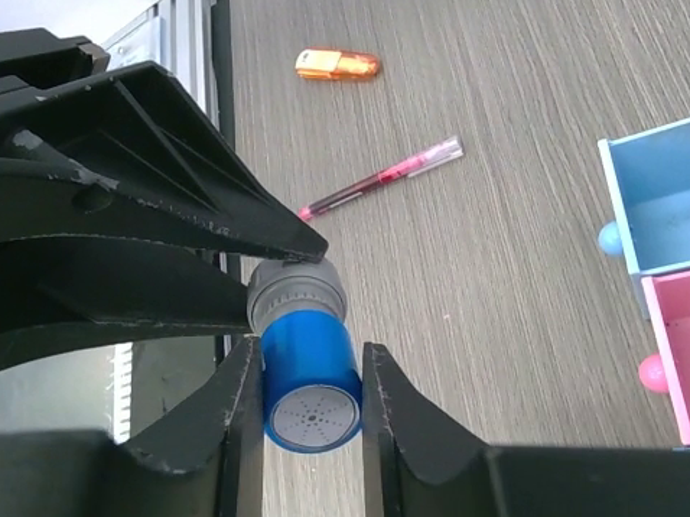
Along the camera's viewing axis, the blue cap seen at 311,387 is 14 centimetres out.
The estimated depth of pixel 582,394 from the camera is 32 centimetres.
The z-distance from the camera to pixel 39,370 is 60 centimetres.
Measured from the camera, pixel 400,426 is 9 centimetres away.
